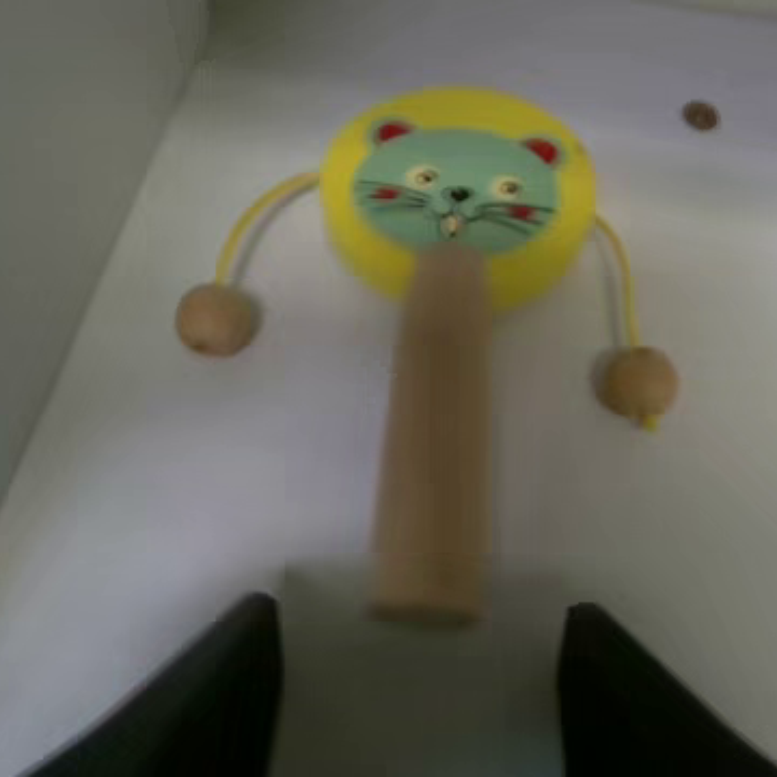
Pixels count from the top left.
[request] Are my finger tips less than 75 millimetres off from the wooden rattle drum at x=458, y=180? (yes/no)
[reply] No
